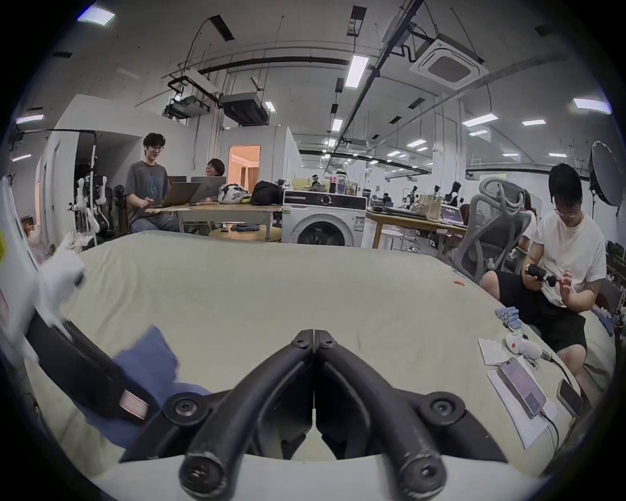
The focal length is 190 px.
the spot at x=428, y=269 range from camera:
0.76 m
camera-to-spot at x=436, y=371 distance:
0.24 m
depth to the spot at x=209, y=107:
4.03 m
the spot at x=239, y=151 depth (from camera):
5.51 m
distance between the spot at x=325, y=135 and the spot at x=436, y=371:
8.84 m
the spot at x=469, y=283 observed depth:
0.60 m
